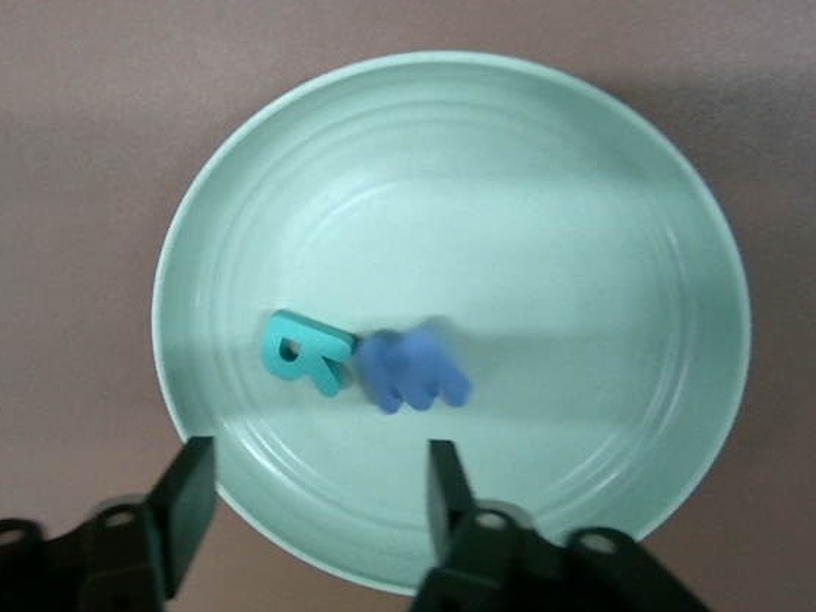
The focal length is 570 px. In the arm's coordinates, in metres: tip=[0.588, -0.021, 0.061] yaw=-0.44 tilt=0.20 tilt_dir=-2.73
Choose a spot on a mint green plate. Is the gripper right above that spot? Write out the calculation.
Mint green plate: pixel (476, 190)
Where the gripper would land: (351, 388)
Offset right in the picture: about 0.047 m
Offset up in the picture: about 0.077 m
Picture right, in the arm's axes = (cos(yaw), sin(yaw)) = (cos(-0.44), sin(-0.44)) = (0.905, -0.426)
Picture up, in the arm's axes = (-sin(yaw), cos(yaw)) = (0.426, 0.905)
Move = offset right * picture right + offset up * picture up = 0.047 * (0.905, -0.426) + 0.077 * (0.426, 0.905) = (0.075, 0.050) m
New position = tip + move = (0.588, -0.021) + (0.075, 0.050) = (0.663, 0.029) m
Length of the move = sqrt(0.075^2 + 0.050^2) = 0.090 m
Lined up (within 0.02 m)? 0.090 >= 0.02, so no
